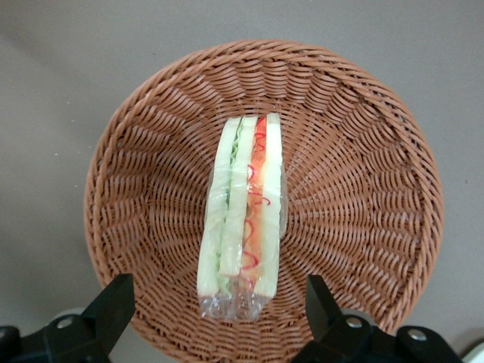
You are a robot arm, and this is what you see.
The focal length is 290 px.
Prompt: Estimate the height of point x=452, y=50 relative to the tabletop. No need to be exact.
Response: 0 mm.

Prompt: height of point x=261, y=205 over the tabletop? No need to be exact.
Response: 94 mm.

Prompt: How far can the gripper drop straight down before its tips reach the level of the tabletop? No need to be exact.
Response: 134 mm.

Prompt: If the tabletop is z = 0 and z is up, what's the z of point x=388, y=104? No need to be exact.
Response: 54 mm.

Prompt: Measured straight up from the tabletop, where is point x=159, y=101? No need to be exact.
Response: 47 mm.

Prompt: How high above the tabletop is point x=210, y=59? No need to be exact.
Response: 55 mm.

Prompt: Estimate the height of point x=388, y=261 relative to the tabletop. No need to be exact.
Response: 36 mm.

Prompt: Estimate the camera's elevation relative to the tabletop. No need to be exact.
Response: 285 mm.

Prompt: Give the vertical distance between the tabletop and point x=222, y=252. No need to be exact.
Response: 119 mm.

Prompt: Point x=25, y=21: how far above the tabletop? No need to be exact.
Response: 0 mm.

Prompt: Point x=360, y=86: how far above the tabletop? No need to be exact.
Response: 59 mm.

